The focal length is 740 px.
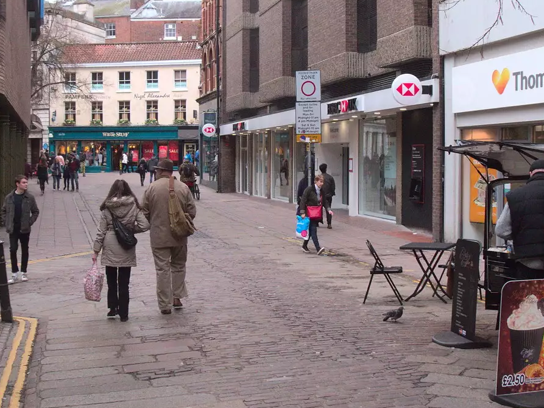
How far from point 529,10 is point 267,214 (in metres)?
13.6

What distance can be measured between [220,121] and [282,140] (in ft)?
31.5

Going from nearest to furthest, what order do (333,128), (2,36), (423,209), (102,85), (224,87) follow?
1. (2,36)
2. (423,209)
3. (333,128)
4. (224,87)
5. (102,85)

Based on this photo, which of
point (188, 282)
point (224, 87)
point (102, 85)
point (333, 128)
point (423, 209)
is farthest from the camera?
point (102, 85)

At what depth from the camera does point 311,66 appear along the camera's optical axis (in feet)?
82.7

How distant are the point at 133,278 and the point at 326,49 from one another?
13255mm

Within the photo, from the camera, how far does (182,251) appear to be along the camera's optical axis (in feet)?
30.2

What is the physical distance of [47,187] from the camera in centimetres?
4294

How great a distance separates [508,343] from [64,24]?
199ft

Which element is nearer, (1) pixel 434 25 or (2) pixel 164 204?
(2) pixel 164 204

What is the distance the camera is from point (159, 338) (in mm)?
7958

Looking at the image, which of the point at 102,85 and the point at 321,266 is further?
the point at 102,85

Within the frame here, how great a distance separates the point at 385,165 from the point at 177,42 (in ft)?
148

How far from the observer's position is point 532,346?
19.2ft

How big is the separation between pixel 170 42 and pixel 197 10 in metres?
8.57

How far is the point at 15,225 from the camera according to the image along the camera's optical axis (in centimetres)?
1159

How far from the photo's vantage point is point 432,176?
18.9 meters

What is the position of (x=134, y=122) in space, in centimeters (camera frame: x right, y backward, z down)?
(-1182, -6317, -699)

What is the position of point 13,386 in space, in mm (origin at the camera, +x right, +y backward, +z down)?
(-2247, -6477, 1589)

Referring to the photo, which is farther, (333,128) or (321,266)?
(333,128)

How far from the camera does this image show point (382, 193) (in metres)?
22.4

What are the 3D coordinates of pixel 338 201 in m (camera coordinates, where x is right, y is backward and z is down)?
(2.44, -27.43, -0.11)

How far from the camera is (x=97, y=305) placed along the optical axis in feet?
32.8
